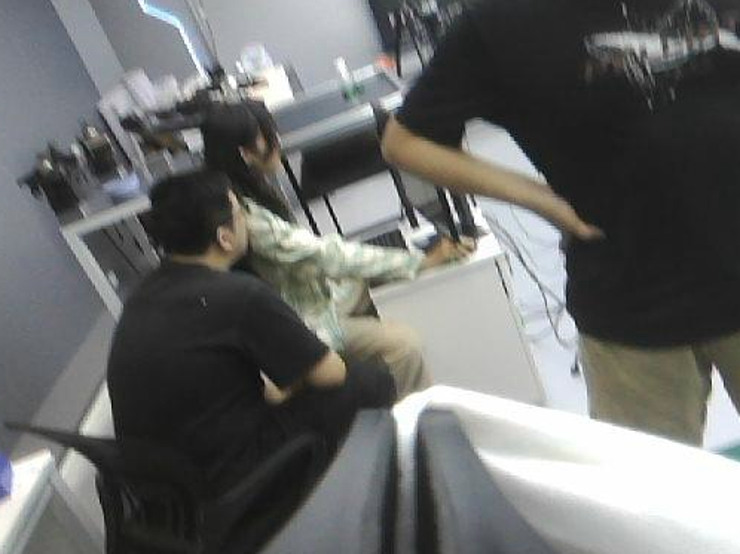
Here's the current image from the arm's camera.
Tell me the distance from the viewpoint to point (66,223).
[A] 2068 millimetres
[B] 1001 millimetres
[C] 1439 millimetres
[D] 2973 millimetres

[D]

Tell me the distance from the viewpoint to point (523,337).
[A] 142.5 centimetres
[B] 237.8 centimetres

[B]

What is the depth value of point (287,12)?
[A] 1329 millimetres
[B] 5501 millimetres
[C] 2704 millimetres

[B]

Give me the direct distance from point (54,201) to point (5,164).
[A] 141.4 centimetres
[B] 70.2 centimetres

[A]

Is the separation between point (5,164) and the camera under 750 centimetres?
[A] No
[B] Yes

[B]

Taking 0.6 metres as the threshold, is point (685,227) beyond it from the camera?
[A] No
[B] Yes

[B]

